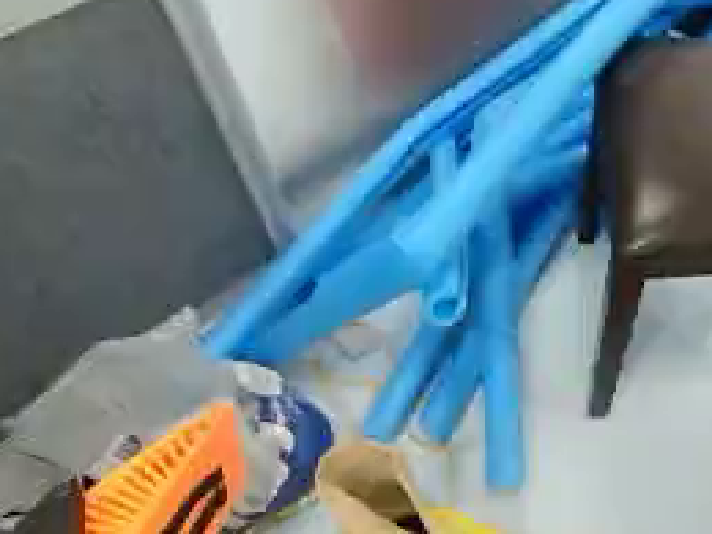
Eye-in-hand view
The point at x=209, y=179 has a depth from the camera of 1029 millimetres.
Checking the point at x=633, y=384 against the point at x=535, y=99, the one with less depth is the point at x=535, y=99.
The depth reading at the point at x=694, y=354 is 1049 millimetres.
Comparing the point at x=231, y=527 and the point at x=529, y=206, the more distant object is the point at x=529, y=206.
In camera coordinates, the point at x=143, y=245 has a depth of 1026 millimetres.
